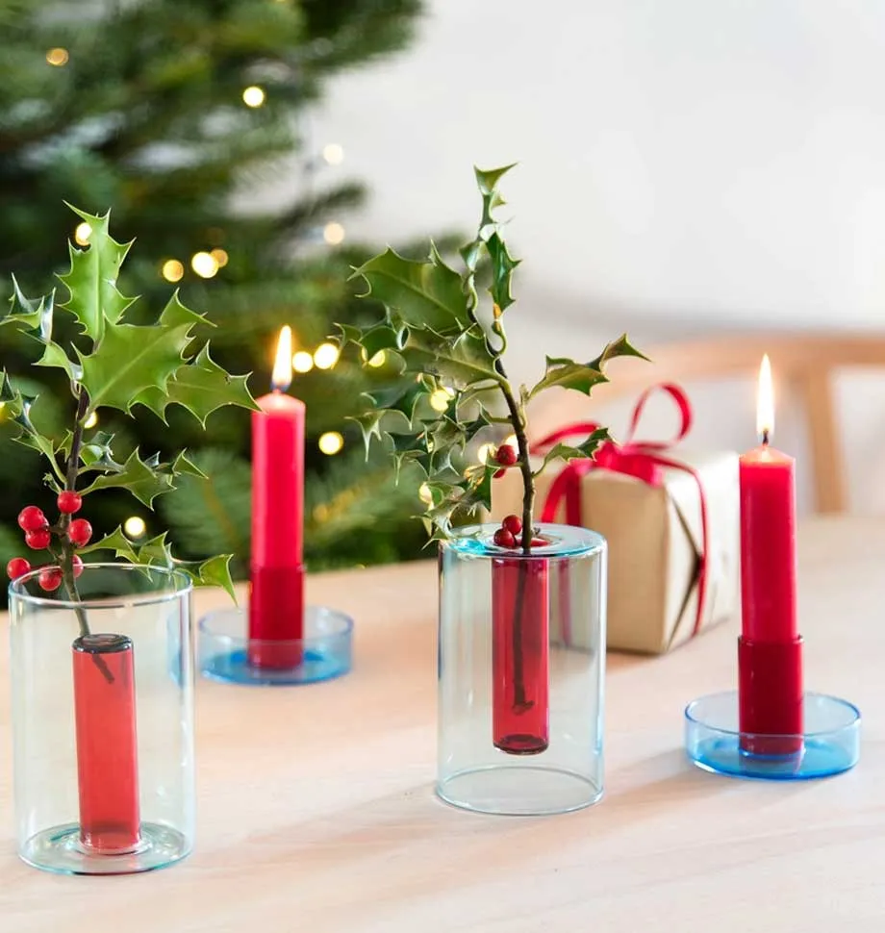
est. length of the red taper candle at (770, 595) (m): 0.20
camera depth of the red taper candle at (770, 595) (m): 1.12
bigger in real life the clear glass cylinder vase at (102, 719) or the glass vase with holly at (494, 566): glass vase with holly
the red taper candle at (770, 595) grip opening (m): 0.03
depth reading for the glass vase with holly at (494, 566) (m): 1.05
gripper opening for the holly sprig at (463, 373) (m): 0.12
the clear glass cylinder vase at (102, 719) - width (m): 0.08
